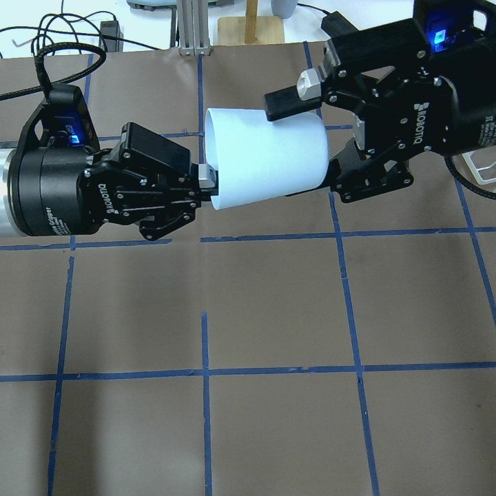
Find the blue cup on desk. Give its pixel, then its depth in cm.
(282, 9), 118.1 cm
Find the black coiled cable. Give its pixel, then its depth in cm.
(53, 23), 122.9 cm
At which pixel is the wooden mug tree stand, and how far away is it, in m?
(252, 28), 1.161 m
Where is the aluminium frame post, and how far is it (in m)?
(193, 15), 0.970 m
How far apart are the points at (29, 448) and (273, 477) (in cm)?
37.7
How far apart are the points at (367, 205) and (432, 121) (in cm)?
57.7
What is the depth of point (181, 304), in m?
0.834
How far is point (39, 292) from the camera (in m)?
0.862
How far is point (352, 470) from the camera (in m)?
0.715
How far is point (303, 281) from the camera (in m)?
0.838
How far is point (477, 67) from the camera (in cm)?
31.0
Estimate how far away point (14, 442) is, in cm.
75.6
